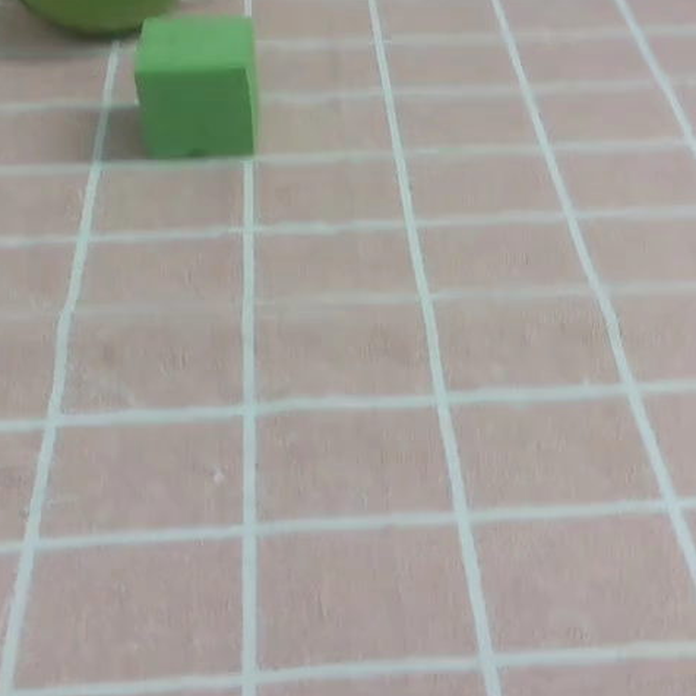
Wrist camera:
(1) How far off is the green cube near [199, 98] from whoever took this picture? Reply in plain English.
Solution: Around 406 mm.
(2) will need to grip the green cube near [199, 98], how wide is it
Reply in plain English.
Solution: 36 mm, roughly.
